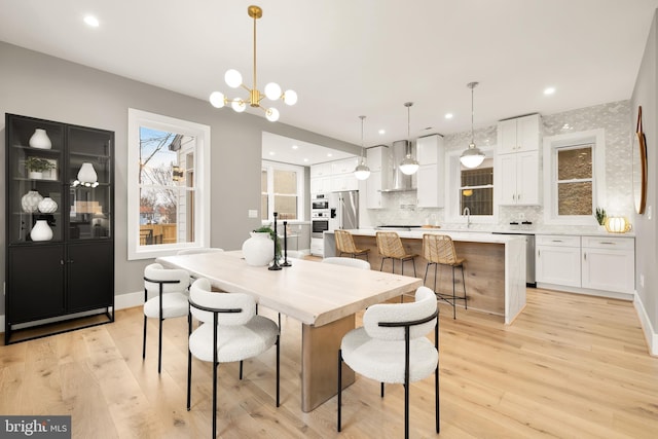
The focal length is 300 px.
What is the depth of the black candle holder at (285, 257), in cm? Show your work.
Edge pixels: (286, 221), (286, 267)
Real span: about 35.0 cm
Apparent span = 267 - 221 = 46 px
Distance from the camera = focal length * real span / apparent span = 300 * 35.0 / 46 = 228.3 cm
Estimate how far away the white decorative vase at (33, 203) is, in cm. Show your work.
Edge pixels: (32, 190), (31, 213)
Real span: about 21.7 cm
Apparent span = sqrt((32 - 31)^2 + (213 - 190)^2) = 23 px
Distance from the camera = focal length * real span / apparent span = 300 * 21.7 / 23 = 283.0 cm
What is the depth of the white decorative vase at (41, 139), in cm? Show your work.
Edge pixels: (28, 142), (51, 142)
Real span: about 21.6 cm
Apparent span = 51 - 28 = 23 px
Distance from the camera = focal length * real span / apparent span = 300 * 21.6 / 23 = 281.7 cm
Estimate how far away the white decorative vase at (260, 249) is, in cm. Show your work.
Edge pixels: (257, 232), (257, 266)
Real span: about 26.9 cm
Apparent span = 266 - 232 = 34 px
Distance from the camera = focal length * real span / apparent span = 300 * 26.9 / 34 = 237.4 cm
